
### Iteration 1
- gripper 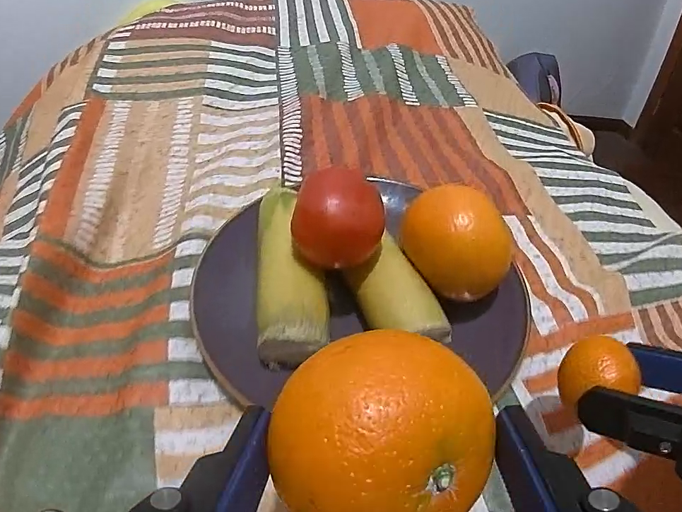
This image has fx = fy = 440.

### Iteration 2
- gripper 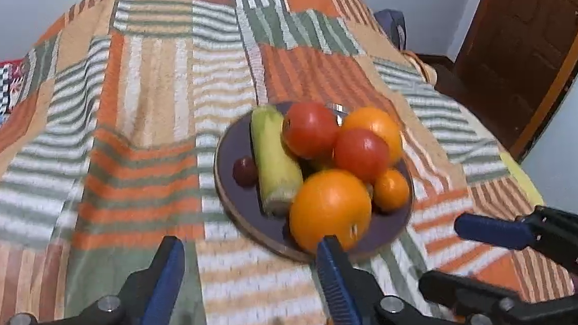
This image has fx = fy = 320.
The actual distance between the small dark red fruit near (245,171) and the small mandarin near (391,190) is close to 13.1 cm.
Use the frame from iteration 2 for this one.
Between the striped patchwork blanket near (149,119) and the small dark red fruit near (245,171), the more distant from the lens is the striped patchwork blanket.
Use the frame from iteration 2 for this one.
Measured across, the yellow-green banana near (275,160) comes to 3.3 cm.
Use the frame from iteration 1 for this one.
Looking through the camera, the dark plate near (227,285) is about 23.6 cm away.
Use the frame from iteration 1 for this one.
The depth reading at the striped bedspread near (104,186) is 26.7 cm.
